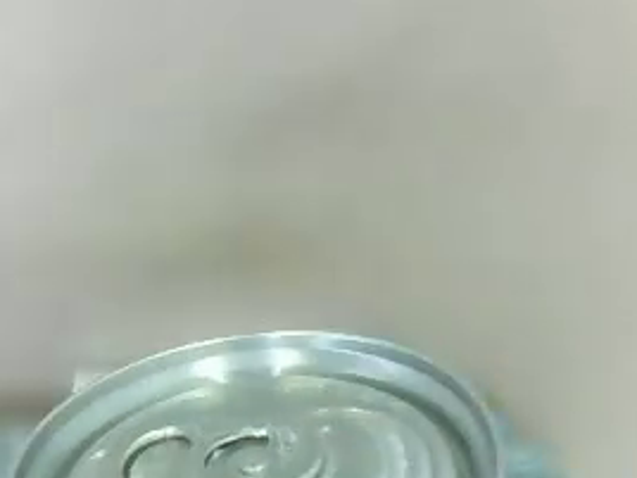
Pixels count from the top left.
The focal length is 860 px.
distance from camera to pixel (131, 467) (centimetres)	11.9
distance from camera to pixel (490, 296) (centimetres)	34.4
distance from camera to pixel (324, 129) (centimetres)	31.2
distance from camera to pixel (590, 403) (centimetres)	36.9
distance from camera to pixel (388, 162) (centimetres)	32.0
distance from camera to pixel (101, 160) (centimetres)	29.8
